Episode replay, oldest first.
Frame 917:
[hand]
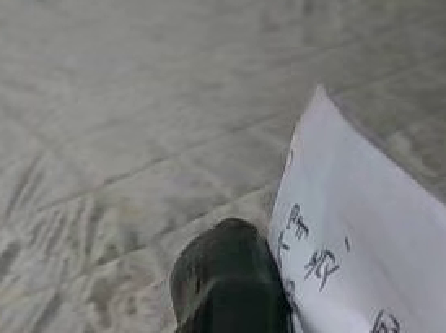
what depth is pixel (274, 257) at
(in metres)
0.084 m.
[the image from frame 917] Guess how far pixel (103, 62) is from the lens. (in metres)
About 0.897 m from the camera.
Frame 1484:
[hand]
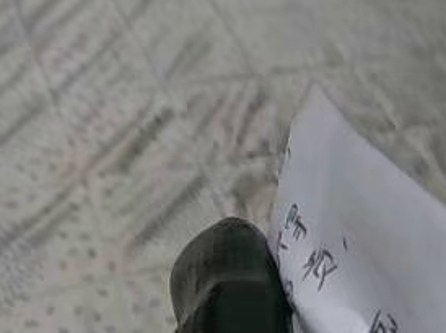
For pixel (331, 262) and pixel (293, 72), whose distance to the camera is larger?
Pixel (293, 72) is more distant.
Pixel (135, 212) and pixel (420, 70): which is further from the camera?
Pixel (420, 70), it's more distant.
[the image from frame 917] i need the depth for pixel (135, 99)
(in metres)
Estimated at 0.814 m.
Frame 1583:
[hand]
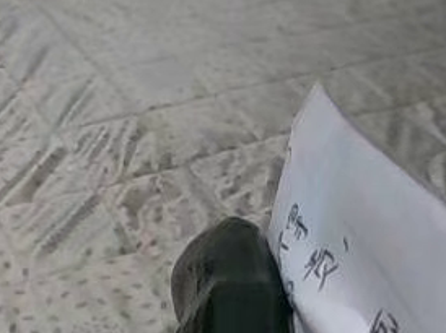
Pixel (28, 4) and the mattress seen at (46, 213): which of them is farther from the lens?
It would be pixel (28, 4).
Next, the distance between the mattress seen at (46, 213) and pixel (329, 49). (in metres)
About 0.468 m, straight-line.
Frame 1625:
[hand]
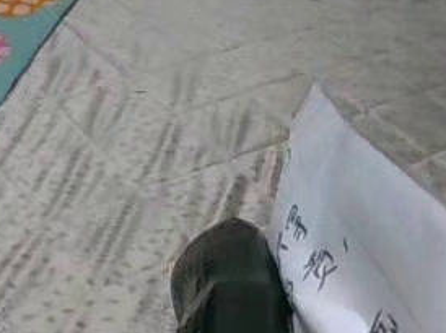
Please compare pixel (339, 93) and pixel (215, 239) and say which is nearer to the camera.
Pixel (215, 239) is in front.
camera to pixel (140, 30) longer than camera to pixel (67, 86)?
yes
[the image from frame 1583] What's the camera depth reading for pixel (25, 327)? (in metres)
That's 0.502 m.
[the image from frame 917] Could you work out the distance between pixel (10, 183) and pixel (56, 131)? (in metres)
My estimate is 0.102 m.
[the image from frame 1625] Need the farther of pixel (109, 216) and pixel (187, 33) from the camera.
Pixel (187, 33) is further away.
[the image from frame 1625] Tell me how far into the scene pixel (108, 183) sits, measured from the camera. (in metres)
About 0.639 m.
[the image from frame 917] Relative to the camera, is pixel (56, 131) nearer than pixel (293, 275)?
no
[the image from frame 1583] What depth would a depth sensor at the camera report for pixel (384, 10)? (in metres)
I'd estimate 1.015 m.
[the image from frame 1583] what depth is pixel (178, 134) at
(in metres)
Looks like 0.717 m.
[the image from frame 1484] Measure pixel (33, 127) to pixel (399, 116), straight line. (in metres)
I get 0.325 m.
